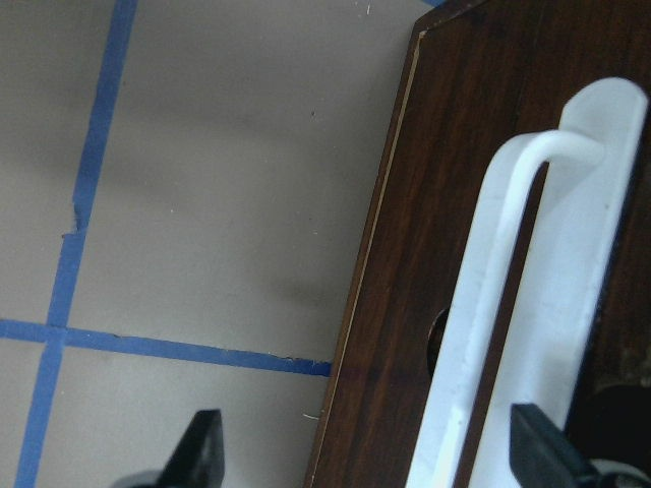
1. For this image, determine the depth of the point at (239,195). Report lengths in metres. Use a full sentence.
From the lens, the point at (239,195) is about 0.270 m away.
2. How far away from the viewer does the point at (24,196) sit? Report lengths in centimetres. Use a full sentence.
The point at (24,196) appears at a camera distance of 23.4 cm.
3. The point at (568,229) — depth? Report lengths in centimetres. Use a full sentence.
The point at (568,229) appears at a camera distance of 14.4 cm.
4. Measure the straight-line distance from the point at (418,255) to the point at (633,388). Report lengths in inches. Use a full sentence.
The segment joining the point at (418,255) and the point at (633,388) has a length of 4.8 in.
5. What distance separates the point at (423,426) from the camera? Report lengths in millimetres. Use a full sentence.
The range from the camera to the point at (423,426) is 145 mm.
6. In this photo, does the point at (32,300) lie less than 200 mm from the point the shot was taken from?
no
